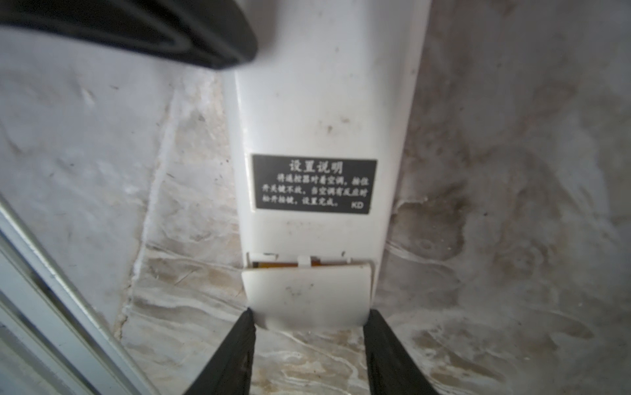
How far does the black label extend at its longest, in meters? A rough figure will do. Tell me briefly. Taking its longest dimension, the black label measures about 0.04 meters.
depth of the black label
Answer in meters. A rough figure will do. Tell me briefly. Measured from the camera, the black label is 0.07 meters away.
